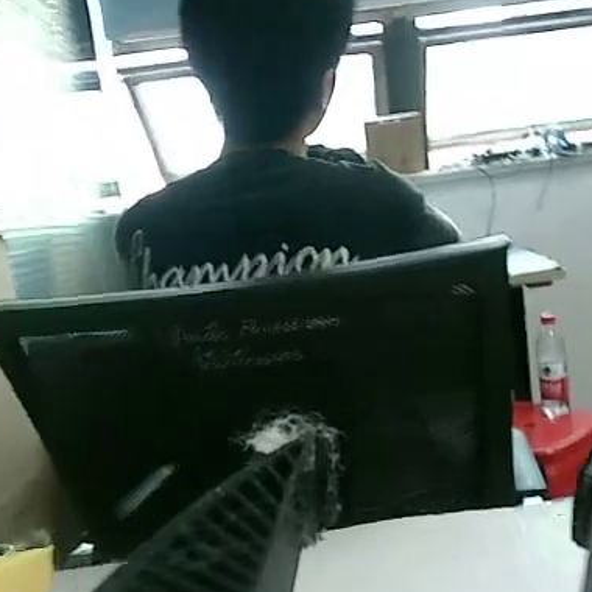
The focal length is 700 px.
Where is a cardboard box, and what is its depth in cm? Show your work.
Position in the image: (396, 137)
Edge pixels: (369, 147), (426, 141)
Apparent span = sqrt((426 - 369)**2 + (147 - 141)**2) = 57 px
Physical span ~ 16.4 cm
Depth = focal length * physical span / apparent span = 700 * 16.4 / 57 = 201.4 cm
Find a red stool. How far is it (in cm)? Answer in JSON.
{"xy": [569, 441], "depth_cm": 146.1}
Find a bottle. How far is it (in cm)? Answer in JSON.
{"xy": [552, 355], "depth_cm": 154.1}
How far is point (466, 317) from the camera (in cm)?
63.9
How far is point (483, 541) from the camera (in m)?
0.496
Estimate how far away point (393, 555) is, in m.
0.498
